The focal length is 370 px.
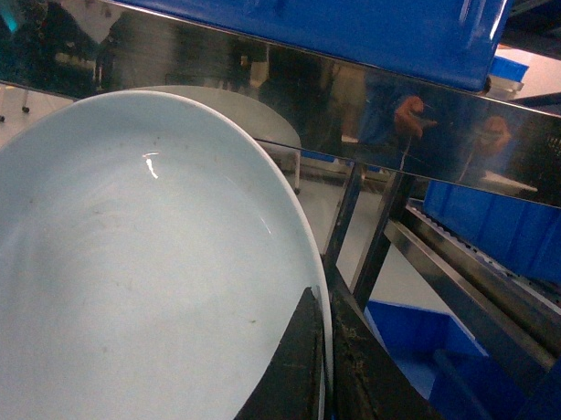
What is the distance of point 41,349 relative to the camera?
13.1 centimetres

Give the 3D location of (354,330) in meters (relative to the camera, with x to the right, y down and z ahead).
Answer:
(0.016, 0.027, 0.080)

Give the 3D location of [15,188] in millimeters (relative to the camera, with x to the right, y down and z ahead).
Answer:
(-103, -8, 144)

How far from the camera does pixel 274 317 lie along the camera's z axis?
0.104 meters

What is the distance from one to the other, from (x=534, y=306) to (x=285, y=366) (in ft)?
1.724

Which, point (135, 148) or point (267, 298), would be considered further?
point (135, 148)

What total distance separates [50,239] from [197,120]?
0.079 metres

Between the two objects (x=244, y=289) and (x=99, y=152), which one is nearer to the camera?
(x=244, y=289)

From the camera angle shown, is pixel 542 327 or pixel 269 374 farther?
pixel 542 327

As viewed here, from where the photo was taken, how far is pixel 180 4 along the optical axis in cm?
19.3

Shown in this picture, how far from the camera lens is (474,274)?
2.015 ft

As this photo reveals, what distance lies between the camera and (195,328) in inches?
4.69

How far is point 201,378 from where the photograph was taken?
0.368 feet

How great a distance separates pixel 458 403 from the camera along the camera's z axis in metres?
0.635

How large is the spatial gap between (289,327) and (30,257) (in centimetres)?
11.8

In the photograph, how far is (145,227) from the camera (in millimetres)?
136

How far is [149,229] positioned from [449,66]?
0.578 feet

